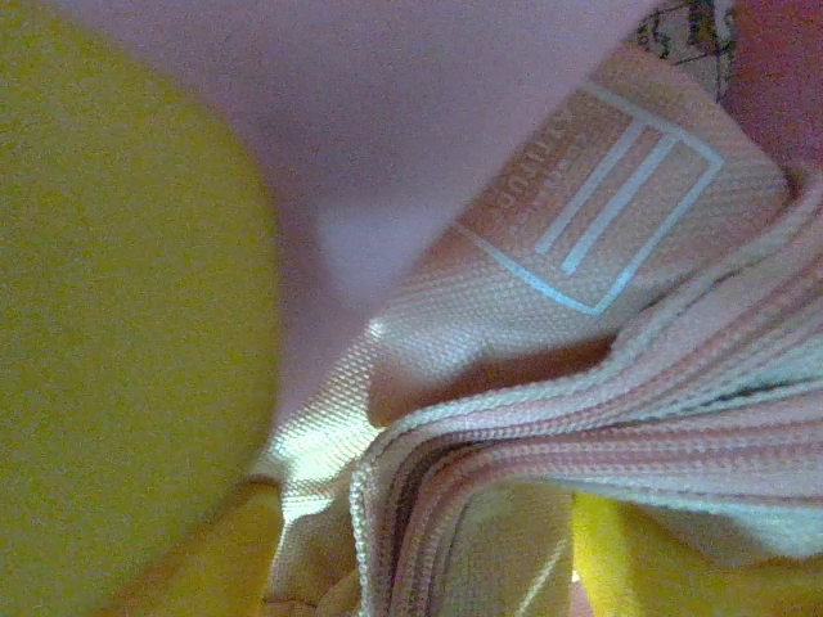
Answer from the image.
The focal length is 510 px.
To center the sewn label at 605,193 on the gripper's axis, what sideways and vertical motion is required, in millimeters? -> It's 30 mm to the right and 53 mm up in the gripper's frame.
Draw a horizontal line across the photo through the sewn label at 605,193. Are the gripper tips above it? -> No.
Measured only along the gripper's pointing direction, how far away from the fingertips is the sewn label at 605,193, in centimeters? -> 1.5 cm.
